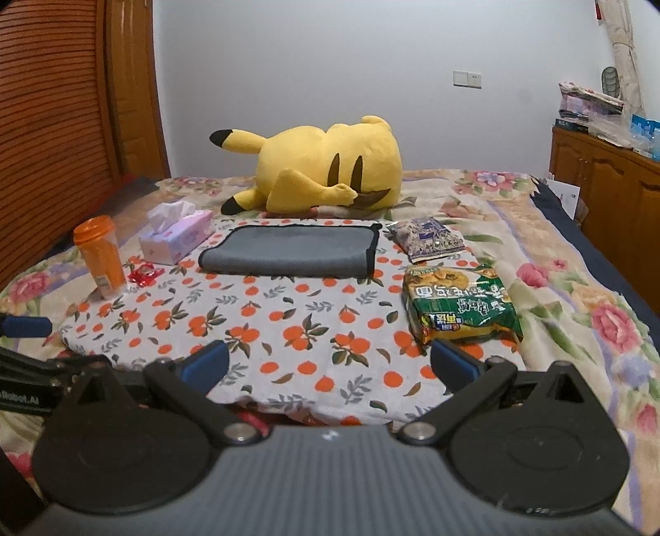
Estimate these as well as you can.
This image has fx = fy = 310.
the spot at column 531, row 224 observed depth: 66.6 cm
3D distance between the purple packet @ column 427, row 239 and the spot at column 240, row 103: 165.7 cm
distance camera to the spot at column 536, row 64: 117.6 cm
camera-to-purple packet @ column 427, row 239 distance: 52.4 cm
distance from camera to the orange-print cloth @ column 289, row 342: 35.5 cm
more remote of the spot at column 215, row 46 and the green snack bag @ column 460, row 307: The spot at column 215, row 46
the spot at column 240, row 103 camera distance: 163.4 cm
